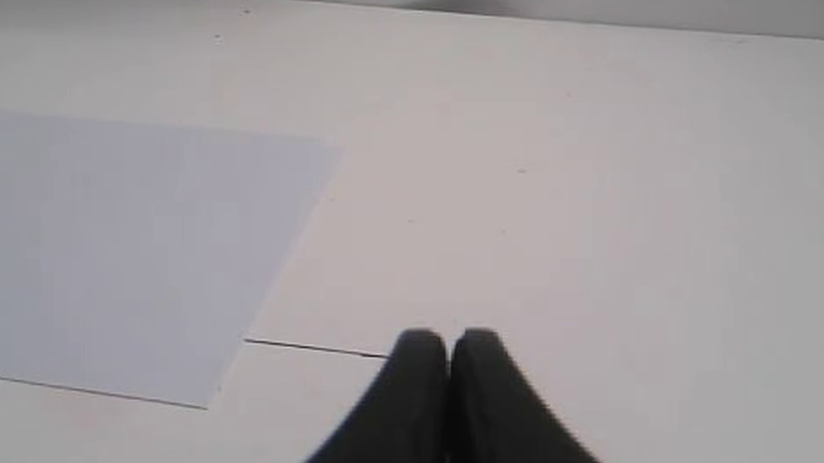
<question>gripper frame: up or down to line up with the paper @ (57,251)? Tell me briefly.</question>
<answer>Move down.</answer>
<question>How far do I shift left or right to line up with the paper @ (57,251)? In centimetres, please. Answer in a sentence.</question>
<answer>The left/right displacement of the paper @ (57,251) relative to the tool tip is 18.2 cm to the left.</answer>
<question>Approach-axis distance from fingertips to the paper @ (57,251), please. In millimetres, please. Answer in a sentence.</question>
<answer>The remaining forward travel before the fingers are even with the paper @ (57,251) is 290 mm.</answer>
